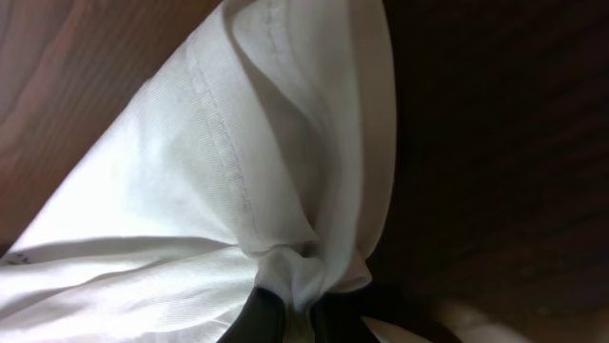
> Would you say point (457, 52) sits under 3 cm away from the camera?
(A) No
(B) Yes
A
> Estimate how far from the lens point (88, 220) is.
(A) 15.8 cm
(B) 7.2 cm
A
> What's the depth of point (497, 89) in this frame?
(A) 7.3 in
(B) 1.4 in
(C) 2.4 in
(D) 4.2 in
C
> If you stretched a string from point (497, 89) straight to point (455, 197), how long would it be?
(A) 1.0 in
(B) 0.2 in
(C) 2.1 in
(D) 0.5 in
A
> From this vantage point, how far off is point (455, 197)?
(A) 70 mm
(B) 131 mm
A
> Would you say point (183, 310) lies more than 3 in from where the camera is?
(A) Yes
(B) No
A
